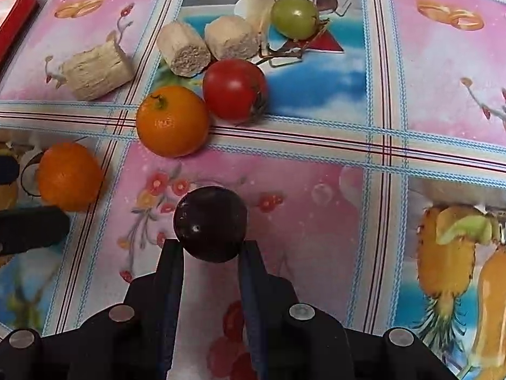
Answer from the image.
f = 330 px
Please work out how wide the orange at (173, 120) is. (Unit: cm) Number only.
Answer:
3.4
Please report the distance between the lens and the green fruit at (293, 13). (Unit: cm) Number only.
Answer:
16.3
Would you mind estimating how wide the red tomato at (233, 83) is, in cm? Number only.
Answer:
3.0
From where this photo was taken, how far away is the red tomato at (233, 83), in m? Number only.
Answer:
0.145
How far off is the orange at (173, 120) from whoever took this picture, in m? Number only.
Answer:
0.145
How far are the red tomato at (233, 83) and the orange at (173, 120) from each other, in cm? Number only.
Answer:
3.1
